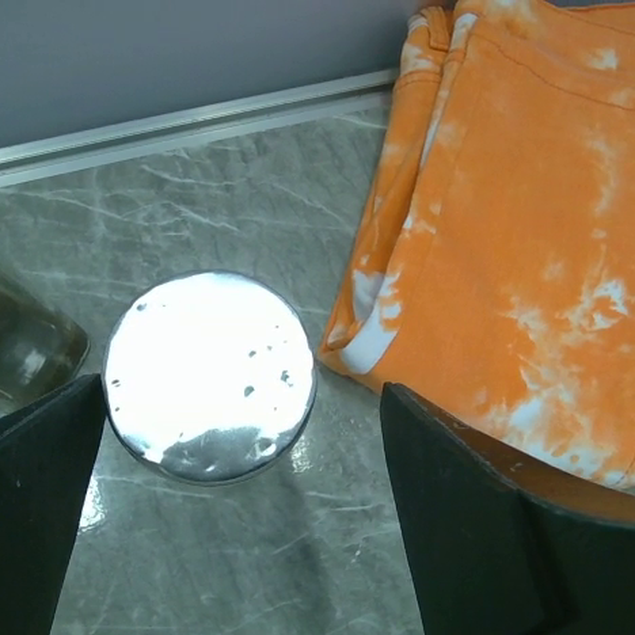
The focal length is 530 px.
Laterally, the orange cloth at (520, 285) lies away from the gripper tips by 14 cm to the right.
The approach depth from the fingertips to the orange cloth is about 12 cm.
